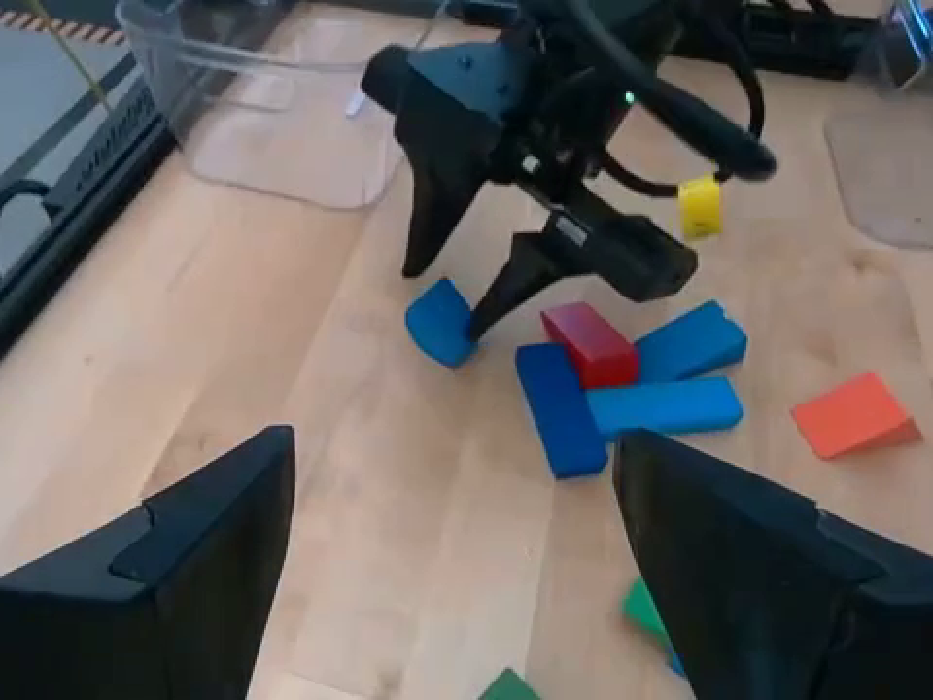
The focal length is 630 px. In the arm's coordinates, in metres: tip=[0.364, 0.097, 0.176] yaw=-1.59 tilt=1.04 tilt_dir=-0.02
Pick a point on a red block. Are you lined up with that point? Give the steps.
Red block: at (601, 350)
Where the gripper would land, going straight down: (420, 698)
Gap right in the picture ≈ 0.093 m
Gap up in the picture ≈ 0.153 m
Picture right, in the arm's axes = (cos(yaw), sin(yaw)) = (cos(-1.59), sin(-1.59)) = (-0.019, -1.000)
Picture up, in the arm's axes = (-sin(yaw), cos(yaw)) = (1.000, -0.019)
Move = gap right · picture right + gap up · picture up = 0.093 · (-0.019, -1.000) + 0.153 · (1.000, -0.019) = (0.151, -0.096) m
Target = tip + move = (0.364, 0.097) + (0.151, -0.096) = (0.515, 0.001) m
Length of the move = √(0.151² + (-0.096)²) = 0.179 m
Lined up (within 0.02 m)? 0.179 ≥ 0.02, so no
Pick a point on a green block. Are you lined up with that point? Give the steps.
Green block: at (632, 605)
Where the gripper would land, going straight down: (420, 698)
Gap right in the picture ≈ 0.084 m
Gap up in the picture ≈ 0.030 m
Picture right, in the arm's axes = (cos(yaw), sin(yaw)) = (cos(-1.59), sin(-1.59)) = (-0.019, -1.000)
Picture up, in the arm's axes = (-sin(yaw), cos(yaw)) = (1.000, -0.019)
Move = gap right · picture right + gap up · picture up = 0.084 · (-0.019, -1.000) + 0.030 · (1.000, -0.019) = (0.028, -0.085) m
Target = tip + move = (0.364, 0.097) + (0.028, -0.085) = (0.392, 0.012) m
Length of the move = √(0.028² + (-0.085)²) = 0.089 m
Lined up (within 0.02 m)? 0.089 ≥ 0.02, so no
